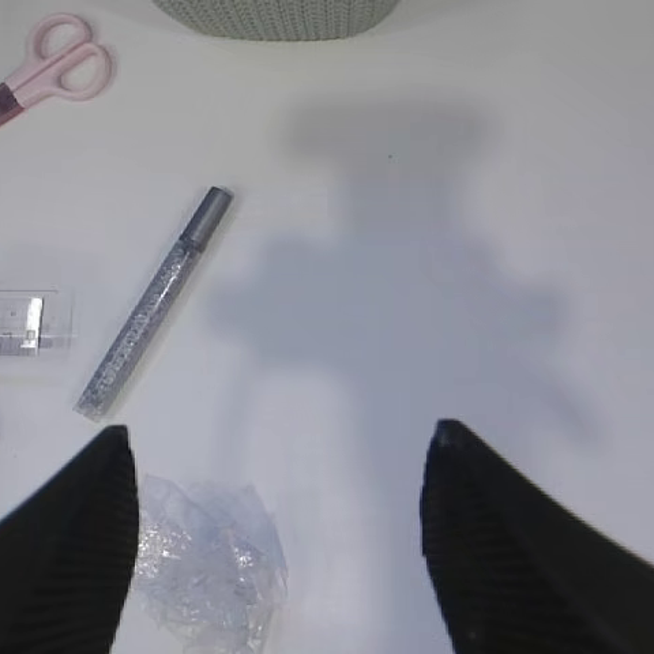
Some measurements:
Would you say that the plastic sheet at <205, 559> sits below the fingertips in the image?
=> yes
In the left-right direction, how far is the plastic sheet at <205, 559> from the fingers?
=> left: 31 mm
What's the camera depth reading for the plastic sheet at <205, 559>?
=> approximately 312 mm
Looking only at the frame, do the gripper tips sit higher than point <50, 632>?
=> yes
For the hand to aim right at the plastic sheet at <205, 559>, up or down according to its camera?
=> down
